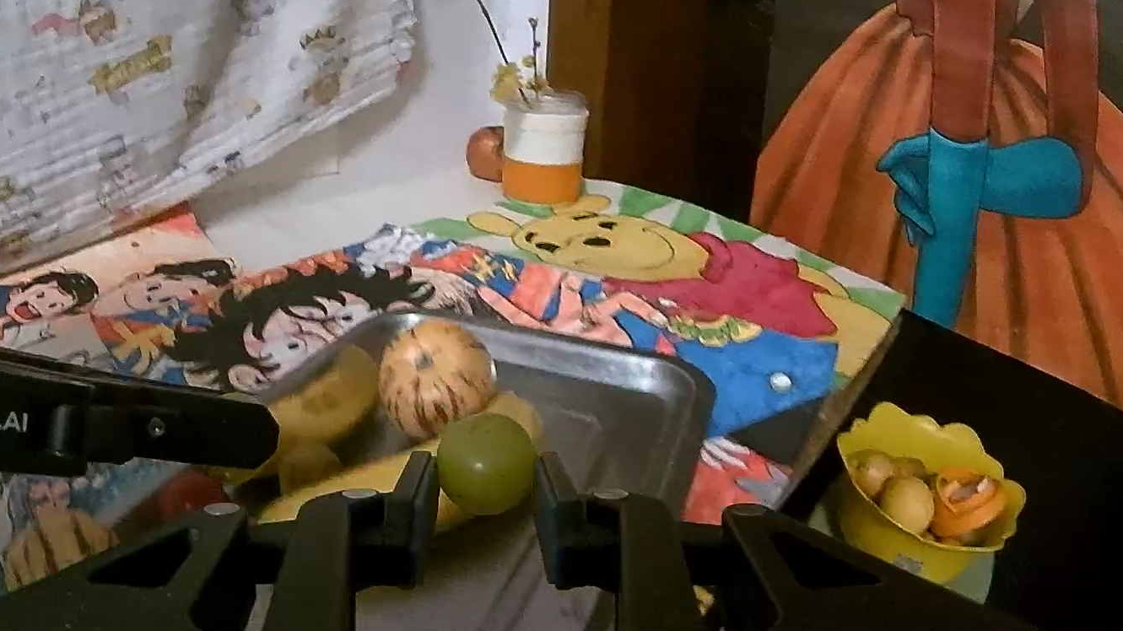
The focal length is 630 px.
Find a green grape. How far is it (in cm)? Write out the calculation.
Pixel: (484, 457)
Edges: (486, 412), (486, 515)
Size in pixels = 515 - 412 = 103 px
True size: about 2.4 cm
Distance from the camera = focal length * true size / size in pixels = 630 * 2.4 / 103 = 14.7 cm
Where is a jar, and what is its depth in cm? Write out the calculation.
Pixel: (545, 137)
Edges: (542, 204), (546, 91)
Size in pixels = sqrt((546 - 542)^2 + (204 - 91)^2) = 113 px
True size: about 10.8 cm
Distance from the camera = focal length * true size / size in pixels = 630 * 10.8 / 113 = 60.2 cm
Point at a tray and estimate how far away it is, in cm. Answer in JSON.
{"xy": [625, 419], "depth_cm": 29.6}
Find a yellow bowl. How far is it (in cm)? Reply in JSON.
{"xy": [888, 430], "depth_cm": 56.3}
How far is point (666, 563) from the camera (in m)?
0.075
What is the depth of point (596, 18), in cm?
59.4
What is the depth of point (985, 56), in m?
0.463
